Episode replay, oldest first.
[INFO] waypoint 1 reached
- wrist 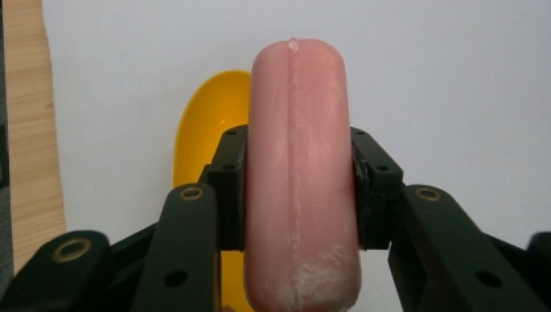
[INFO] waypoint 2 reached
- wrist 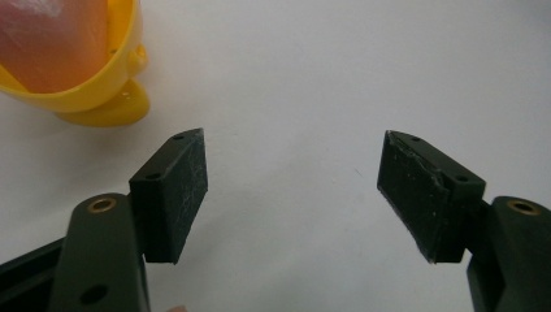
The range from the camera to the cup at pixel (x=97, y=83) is 11 centimeters.
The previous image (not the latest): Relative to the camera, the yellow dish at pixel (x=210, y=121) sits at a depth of 16 centimeters.
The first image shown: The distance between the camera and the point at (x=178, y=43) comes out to 22 centimeters.
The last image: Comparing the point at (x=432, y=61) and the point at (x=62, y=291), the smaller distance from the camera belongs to the point at (x=62, y=291).
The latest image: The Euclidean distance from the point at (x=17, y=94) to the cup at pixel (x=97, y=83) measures 3 centimeters.
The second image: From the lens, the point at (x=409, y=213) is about 9 centimeters away.
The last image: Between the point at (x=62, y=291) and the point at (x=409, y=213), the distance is 9 centimeters.
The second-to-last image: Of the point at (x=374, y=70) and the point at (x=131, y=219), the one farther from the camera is the point at (x=374, y=70).
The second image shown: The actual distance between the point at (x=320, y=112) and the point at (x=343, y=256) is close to 9 centimeters.
